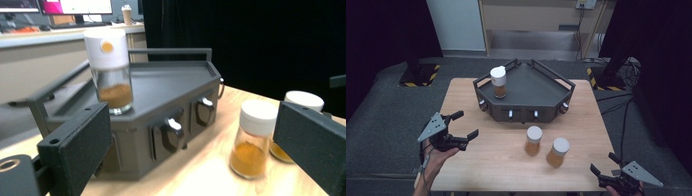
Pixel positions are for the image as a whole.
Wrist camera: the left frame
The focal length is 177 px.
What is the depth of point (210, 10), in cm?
128.0
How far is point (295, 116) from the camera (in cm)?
8.5
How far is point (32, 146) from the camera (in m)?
0.409
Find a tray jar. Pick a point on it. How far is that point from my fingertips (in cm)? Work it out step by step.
Where the fingertips would meet: at (189, 108), depth ≈ 11.2 cm
Tray jar: at (110, 69), depth ≈ 26.3 cm
Ahead = object depth - fingertip depth = 26.3 - 11.2 = 15.1 cm
Right of the fingertips ≈ -10.3 cm
Down from the fingertips ≈ -4.8 cm
Total distance = √(ahead² + right² + down²) = √(15.1² + (-10.3)² + (-4.8)²) = 18.9 cm
